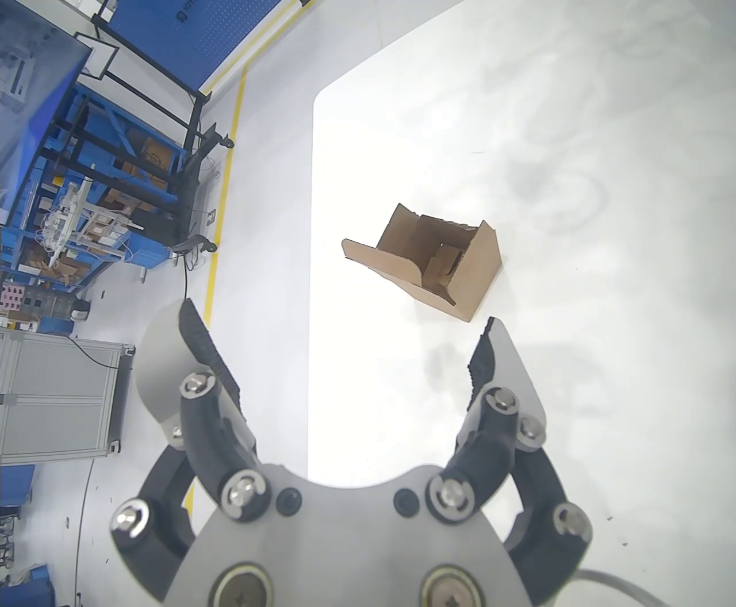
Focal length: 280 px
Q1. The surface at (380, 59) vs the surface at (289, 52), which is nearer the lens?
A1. The surface at (380, 59)

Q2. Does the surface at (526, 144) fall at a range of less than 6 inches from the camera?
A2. No

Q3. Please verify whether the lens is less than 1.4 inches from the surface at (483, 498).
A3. No

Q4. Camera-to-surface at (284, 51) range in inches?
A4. ~86.1 inches

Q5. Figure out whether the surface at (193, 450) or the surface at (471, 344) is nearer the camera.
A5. The surface at (193, 450)

